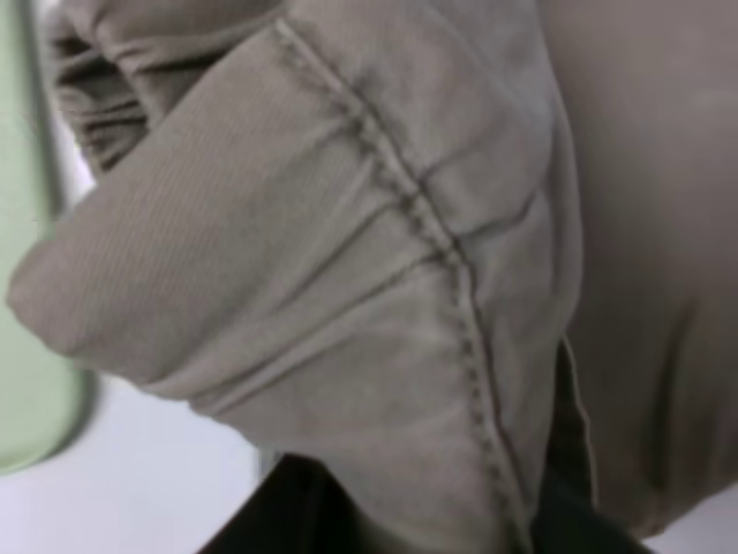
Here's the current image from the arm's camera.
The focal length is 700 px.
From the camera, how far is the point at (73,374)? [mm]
around 285 mm
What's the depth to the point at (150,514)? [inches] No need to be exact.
around 12 in
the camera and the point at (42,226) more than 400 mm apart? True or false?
false
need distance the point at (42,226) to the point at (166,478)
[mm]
around 114 mm
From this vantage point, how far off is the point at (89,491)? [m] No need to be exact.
around 0.29 m
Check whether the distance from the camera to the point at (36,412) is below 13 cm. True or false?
false
